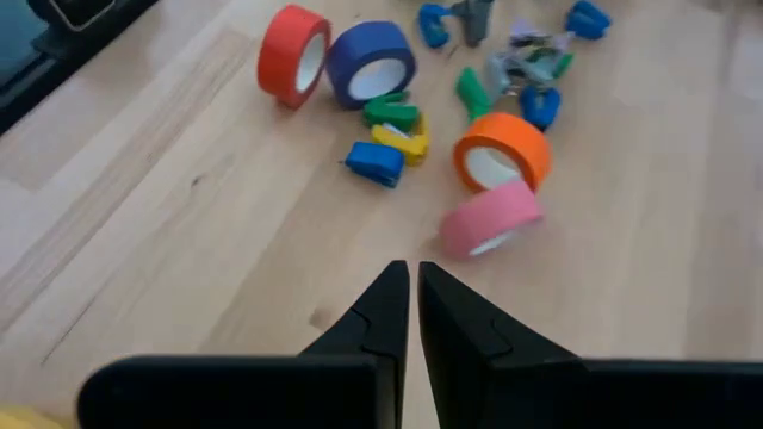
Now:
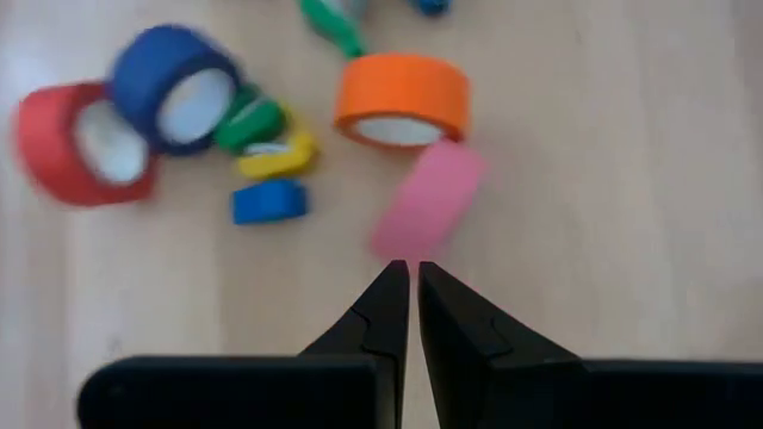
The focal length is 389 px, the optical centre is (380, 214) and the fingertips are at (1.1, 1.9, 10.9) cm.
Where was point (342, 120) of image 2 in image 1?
[461, 142]
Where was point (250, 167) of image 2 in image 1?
[380, 134]
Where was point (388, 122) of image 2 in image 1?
[486, 157]
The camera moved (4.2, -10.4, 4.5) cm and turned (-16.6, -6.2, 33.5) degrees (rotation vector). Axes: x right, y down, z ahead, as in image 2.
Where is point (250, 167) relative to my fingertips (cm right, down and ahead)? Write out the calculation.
Match in image 1: (380, 134)
Lens distortion: small
Corrected for the turn = (380, 134) rotated by (16.6, 6.2, -33.5) degrees = (339, 15)
Disparity in y = 15 - 167 = -152 px
Pixels from centre = 15 - 214 = -199 px
Depth = (focal length * move down - pixels from centre * move ahead) / disparity = (389 * (-10.4) - (-199) * 4.5) / (-152) = (-4045.6 - (-895.5)) / (-152) = -3150.1 / (-152) = 20.7 cm
Right of the camera = (x - centre x) * depth / focal length = (250 - 380) * 20.7 / 389 = -6.9 cm
Down from the camera = (y - centre y) * depth / focal length = (167 - 214) * 20.7 / 389 = -2.5 cm
Offset = (right, down, depth) - fingertips = (-6.9, -2.5, 20.7) - (1.1, 1.9, 10.9) = (-8.0, -4.4, 9.8) cm
Between the fingers? no
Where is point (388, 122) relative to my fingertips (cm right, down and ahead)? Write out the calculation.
Match in image 1: (486, 157)
Lens distortion: small
Corrected for the turn = (486, 157) rotated by (16.6, 6.2, -33.5) degrees = (453, -37)
Disparity in y = -37 - 122 = -159 px
Pixels from centre = -37 - 214 = -251 px
Depth = (focal length * move down - pixels from centre * move ahead) / disparity = (389 * (-10.4) - (-251) * 4.5) / (-159) = (-4045.6 - (-1129.5)) / (-159) = -2916.1 / (-159) = 18.3 cm
Right of the camera = (x - centre x) * depth / focal length = (388 - 380) * 18.3 / 389 = 0.4 cm
Down from the camera = (y - centre y) * depth / focal length = (122 - 214) * 18.3 / 389 = -4.3 cm
Offset = (right, down, depth) - fingertips = (0.4, -4.3, 18.3) - (1.1, 1.9, 10.9) = (-0.7, -6.2, 7.4) cm
Between the fingers? no
